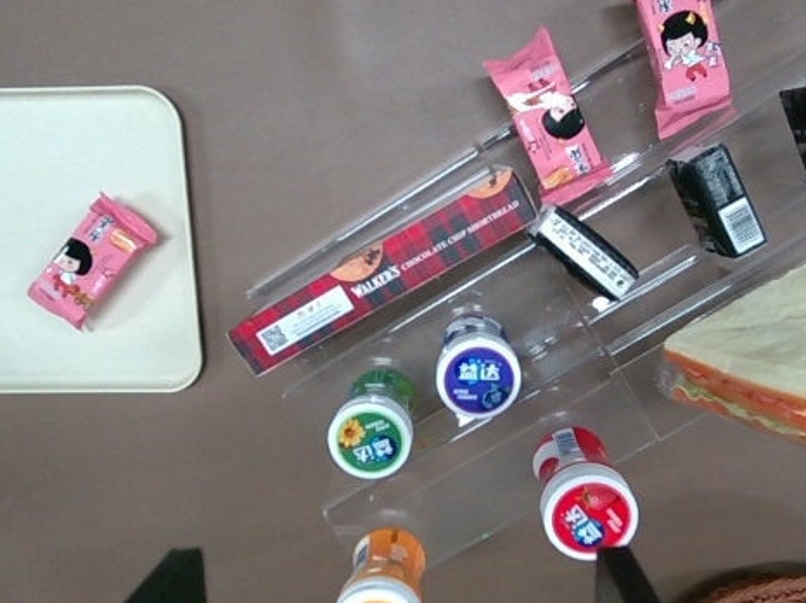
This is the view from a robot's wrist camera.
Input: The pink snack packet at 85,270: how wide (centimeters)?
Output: 5.0 cm.
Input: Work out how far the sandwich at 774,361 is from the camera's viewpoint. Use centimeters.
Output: 36.6 cm.
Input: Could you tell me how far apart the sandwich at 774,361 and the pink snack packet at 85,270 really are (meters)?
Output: 0.523 m.
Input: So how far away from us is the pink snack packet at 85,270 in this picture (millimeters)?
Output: 554 mm.
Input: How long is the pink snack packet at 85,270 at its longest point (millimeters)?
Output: 111 mm.
